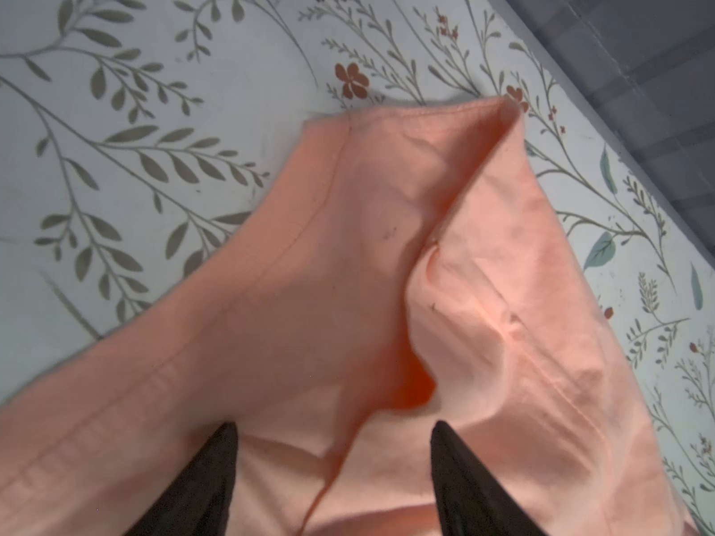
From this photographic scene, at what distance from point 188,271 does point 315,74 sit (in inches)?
3.34

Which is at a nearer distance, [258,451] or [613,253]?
[258,451]

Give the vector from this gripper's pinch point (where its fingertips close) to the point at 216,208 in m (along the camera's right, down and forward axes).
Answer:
(-0.039, -0.070, 0.005)

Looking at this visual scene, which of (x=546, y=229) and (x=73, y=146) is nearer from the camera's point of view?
(x=73, y=146)

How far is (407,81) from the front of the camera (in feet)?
0.444

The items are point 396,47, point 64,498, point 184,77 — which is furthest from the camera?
point 396,47

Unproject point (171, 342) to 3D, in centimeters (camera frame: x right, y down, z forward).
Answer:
(-5.9, 2.2, 9.0)

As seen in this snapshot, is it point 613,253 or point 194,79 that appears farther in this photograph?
point 613,253

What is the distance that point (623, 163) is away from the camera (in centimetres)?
19.9

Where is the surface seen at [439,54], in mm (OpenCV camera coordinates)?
(38, -93, 144)

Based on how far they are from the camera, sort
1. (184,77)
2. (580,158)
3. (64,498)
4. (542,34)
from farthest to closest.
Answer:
(542,34), (580,158), (184,77), (64,498)

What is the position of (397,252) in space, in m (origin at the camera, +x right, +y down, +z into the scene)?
(0.015, -0.005, 0.119)

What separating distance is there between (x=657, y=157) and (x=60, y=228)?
345 millimetres

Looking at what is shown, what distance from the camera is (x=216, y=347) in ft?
0.311

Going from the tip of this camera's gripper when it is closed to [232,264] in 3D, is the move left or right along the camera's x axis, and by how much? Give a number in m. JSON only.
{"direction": "left", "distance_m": 0.033}

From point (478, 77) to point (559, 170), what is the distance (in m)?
0.066

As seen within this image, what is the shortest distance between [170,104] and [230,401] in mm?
93

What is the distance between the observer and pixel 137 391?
0.277 feet

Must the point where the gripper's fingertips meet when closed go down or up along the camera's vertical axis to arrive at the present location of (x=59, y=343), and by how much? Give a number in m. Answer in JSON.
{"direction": "up", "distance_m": 0.031}

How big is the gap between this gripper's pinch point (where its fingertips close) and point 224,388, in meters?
0.037

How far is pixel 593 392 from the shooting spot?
144 millimetres

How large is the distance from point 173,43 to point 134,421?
114 millimetres

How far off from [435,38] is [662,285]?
0.200 metres

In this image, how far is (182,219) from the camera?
0.306ft

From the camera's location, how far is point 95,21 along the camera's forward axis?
3.42 inches

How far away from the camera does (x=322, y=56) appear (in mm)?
119

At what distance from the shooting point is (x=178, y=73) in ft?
0.315
